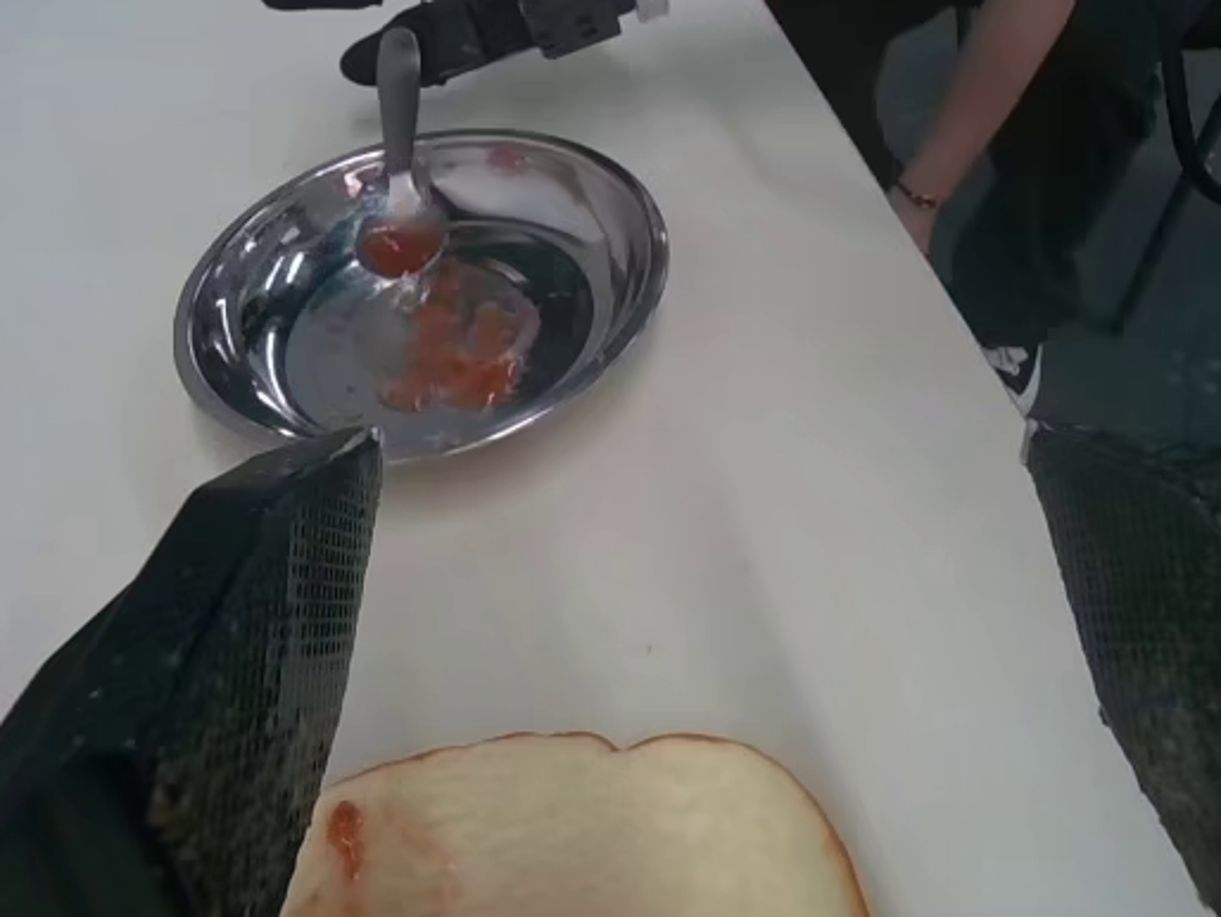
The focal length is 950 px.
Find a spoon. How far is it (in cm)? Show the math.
Pixel: (400, 241)
Opposite edges: (401, 27), (401, 276)
Size in pixels = 276 - 27 = 249 px
Real size ≈ 7.8 cm
Distance = focal length · real size / size in pixels = 950 · 7.8 / 249 = 29.8 cm
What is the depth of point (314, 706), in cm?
8.0
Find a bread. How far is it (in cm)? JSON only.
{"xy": [526, 835], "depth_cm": 16.8}
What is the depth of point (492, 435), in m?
0.23
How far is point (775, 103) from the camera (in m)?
0.35
